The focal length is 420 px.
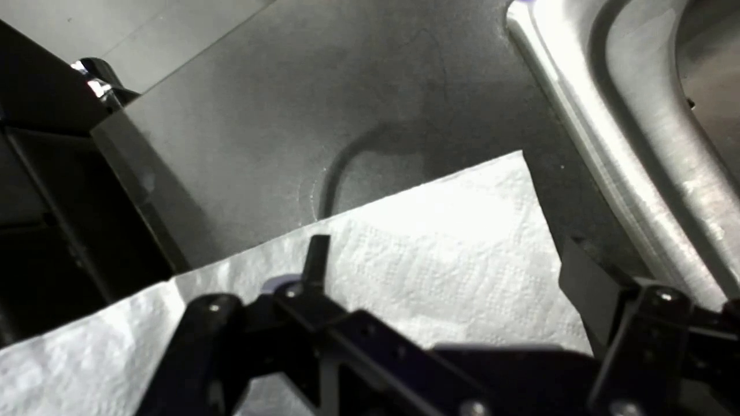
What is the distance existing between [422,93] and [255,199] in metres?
0.091

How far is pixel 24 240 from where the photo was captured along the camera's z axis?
154 mm

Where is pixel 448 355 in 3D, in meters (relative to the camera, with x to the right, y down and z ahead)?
(0.017, 0.032, 0.091)

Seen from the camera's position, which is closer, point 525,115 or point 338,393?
point 338,393

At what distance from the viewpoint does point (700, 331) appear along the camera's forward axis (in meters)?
0.110

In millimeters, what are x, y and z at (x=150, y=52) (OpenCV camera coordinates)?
(-590, -415, 1135)

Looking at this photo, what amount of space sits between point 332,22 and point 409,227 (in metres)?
0.097

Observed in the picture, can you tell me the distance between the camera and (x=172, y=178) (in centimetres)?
20.3

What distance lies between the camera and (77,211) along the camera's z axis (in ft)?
0.597

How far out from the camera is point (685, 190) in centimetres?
17.2

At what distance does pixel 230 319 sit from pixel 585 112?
0.156m

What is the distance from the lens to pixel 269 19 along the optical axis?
0.191 meters

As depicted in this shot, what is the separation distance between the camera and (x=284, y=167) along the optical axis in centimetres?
19.6

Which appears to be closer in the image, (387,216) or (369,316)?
(369,316)

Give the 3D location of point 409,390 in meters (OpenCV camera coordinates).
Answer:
(0.007, 0.032, 0.074)

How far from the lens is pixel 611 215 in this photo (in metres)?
0.179

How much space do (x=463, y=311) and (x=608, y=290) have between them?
0.225 ft

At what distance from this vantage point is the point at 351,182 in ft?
0.630

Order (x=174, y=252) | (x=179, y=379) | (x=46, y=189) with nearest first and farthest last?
(x=179, y=379), (x=46, y=189), (x=174, y=252)

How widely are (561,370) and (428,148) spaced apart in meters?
0.115

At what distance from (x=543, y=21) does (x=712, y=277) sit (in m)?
0.125

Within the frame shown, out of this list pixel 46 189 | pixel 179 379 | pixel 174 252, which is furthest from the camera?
pixel 174 252

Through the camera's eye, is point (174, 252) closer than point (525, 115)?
No
